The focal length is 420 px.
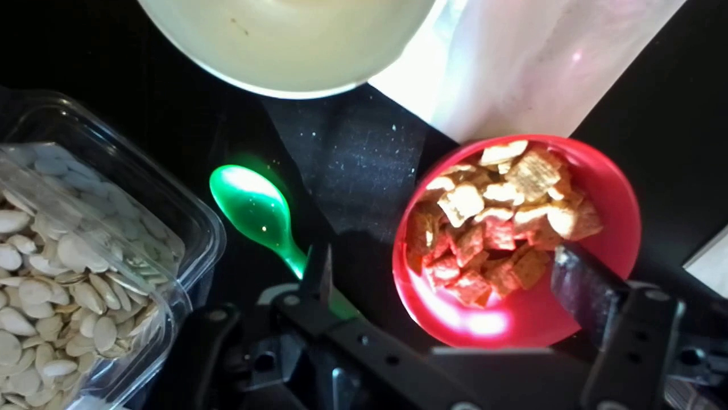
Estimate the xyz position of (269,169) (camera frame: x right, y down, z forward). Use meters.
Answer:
(-0.054, -0.021, 0.229)

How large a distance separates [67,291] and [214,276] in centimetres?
7.4

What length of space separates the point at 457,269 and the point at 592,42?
13.4cm

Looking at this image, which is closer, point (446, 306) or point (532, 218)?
point (532, 218)

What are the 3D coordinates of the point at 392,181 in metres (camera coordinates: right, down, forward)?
(0.015, -0.015, 0.235)

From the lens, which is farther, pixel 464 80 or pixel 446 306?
pixel 446 306

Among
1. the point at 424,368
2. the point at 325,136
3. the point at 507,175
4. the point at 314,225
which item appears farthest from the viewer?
the point at 314,225

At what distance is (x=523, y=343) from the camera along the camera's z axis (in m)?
0.238

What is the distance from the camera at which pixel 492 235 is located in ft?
0.772

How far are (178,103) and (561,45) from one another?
19.5 centimetres

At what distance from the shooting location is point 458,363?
0.092 metres

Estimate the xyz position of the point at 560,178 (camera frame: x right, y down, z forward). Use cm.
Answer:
(9.8, -1.5, 21.1)

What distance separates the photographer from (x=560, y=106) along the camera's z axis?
0.220 meters

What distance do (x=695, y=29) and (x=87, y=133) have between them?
311 millimetres

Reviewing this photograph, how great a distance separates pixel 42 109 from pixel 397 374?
22.4cm

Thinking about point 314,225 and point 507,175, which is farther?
point 314,225

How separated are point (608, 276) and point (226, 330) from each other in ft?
0.368

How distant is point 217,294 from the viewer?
260 millimetres

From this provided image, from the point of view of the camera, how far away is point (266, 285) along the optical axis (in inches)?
10.20

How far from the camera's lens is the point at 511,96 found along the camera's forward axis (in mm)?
215

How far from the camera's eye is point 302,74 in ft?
0.521

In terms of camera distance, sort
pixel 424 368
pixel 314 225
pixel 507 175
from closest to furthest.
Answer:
1. pixel 424 368
2. pixel 507 175
3. pixel 314 225

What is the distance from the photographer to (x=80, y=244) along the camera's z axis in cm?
18.5
